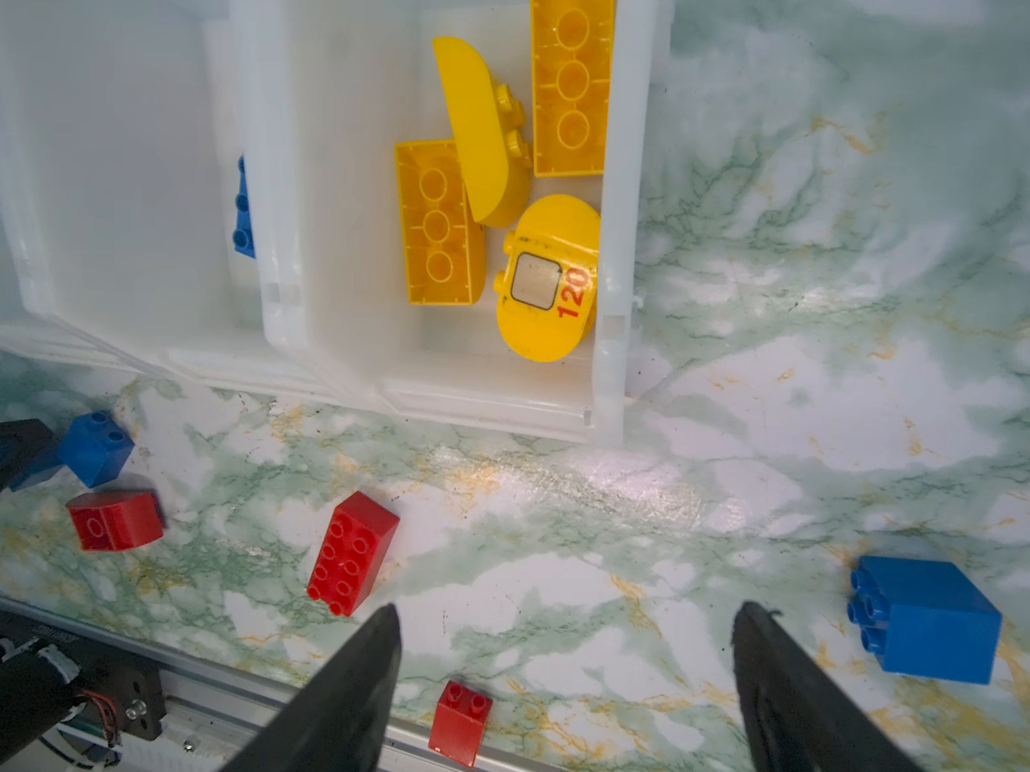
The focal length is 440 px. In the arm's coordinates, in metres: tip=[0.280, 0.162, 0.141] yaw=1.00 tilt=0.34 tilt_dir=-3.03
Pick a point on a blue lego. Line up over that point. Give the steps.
Blue lego: pixel (927, 622)
Going straight down, the gripper lands at: (615, 430)
Offset right in the image ≈ 0.129 m
Offset up in the image ≈ -0.057 m
Image right, in the arm's axes = (cos(yaw), sin(yaw)) = (cos(1.00), sin(1.00)) = (0.540, 0.841)
Image up, in the arm's axes = (-sin(yaw), cos(yaw)) = (-0.841, 0.540)
Move = offset right × image right + offset up × image up = 0.129 × (0.540, 0.841) + (-0.057) × (-0.841, 0.540) = (0.118, 0.078) m
Target = tip + move = (0.280, 0.162) + (0.118, 0.078) = (0.398, 0.240) m
Length of the move = √(0.118² + 0.078²) = 0.141 m
Lined up already (within 0.02 m)? 0.141 ≥ 0.02, so no
